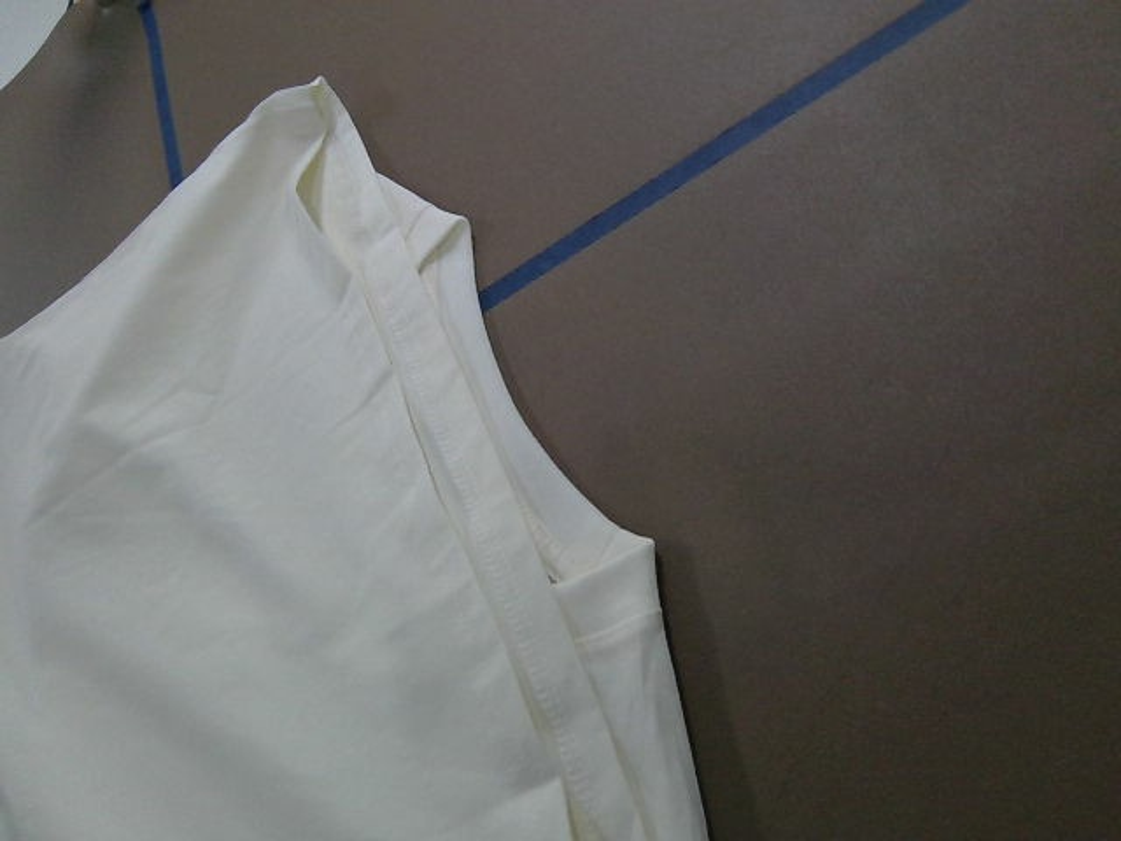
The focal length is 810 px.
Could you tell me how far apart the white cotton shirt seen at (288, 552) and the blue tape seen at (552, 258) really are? Roughly 16.4 cm.
